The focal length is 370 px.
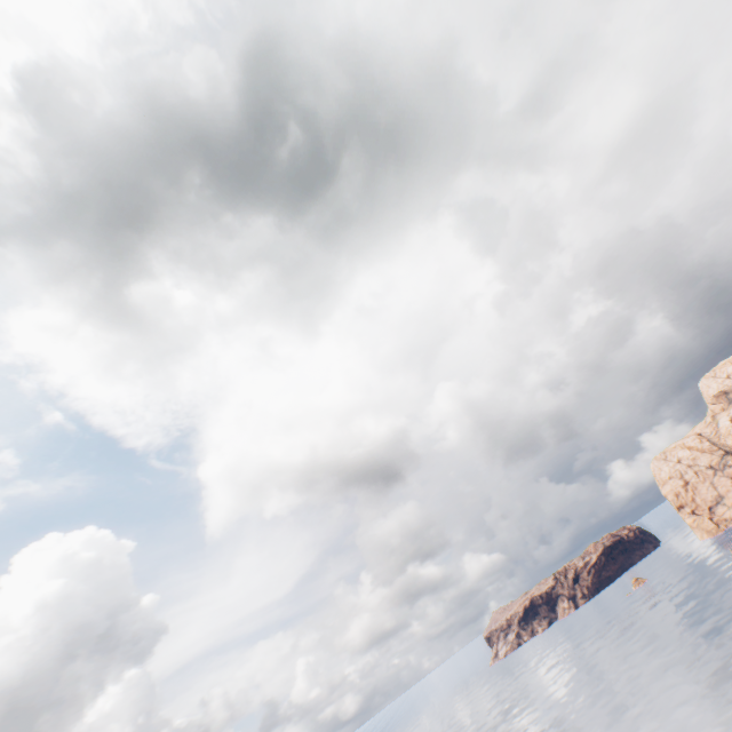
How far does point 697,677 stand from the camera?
5462 cm

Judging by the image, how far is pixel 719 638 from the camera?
60.2 metres

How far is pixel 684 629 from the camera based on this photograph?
7212 centimetres

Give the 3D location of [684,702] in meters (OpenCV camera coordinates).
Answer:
(44.58, 47.14, 51.22)

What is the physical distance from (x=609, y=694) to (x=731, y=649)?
981 inches

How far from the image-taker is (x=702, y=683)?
172 ft

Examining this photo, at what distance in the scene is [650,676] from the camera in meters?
64.4

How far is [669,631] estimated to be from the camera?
75750 millimetres

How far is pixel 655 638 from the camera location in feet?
253

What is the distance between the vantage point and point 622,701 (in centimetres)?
6291

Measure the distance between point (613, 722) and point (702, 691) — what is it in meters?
16.1

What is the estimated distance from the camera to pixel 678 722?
159ft

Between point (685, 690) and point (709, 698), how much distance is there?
6.42 metres

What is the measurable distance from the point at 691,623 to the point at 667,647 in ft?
25.9

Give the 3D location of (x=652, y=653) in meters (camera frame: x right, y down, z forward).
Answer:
(56.36, 56.59, 72.00)

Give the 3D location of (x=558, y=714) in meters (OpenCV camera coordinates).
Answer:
(39.82, 71.96, 75.62)
